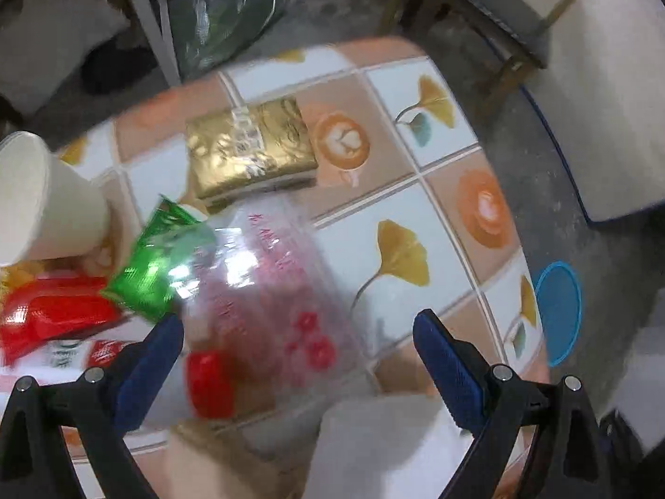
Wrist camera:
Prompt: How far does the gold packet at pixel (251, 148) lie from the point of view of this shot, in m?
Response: 0.16 m

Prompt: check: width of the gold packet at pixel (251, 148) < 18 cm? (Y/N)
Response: Y

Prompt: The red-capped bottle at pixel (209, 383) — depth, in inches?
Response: 5 in

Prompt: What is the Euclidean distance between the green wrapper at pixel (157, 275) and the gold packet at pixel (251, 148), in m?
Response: 0.09 m

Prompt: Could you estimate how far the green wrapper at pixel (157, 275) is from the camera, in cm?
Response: 15 cm

